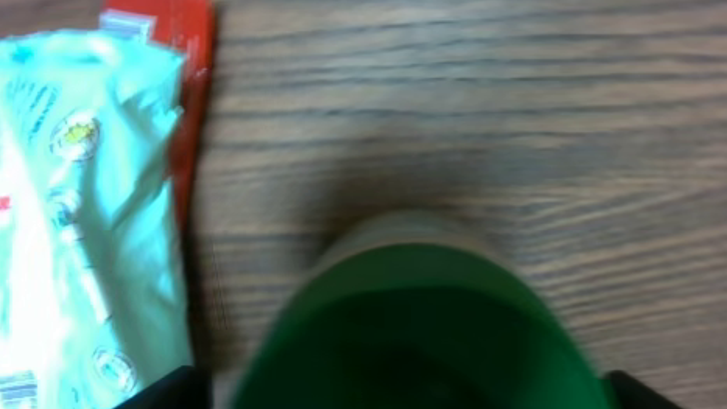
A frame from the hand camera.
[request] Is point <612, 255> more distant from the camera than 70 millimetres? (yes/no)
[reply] yes
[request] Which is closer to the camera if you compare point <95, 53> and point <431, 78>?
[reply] point <95, 53>
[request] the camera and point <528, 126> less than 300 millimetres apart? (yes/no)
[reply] yes
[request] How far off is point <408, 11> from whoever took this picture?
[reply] 153 millimetres
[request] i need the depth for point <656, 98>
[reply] 150 millimetres
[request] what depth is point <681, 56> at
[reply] 148 millimetres
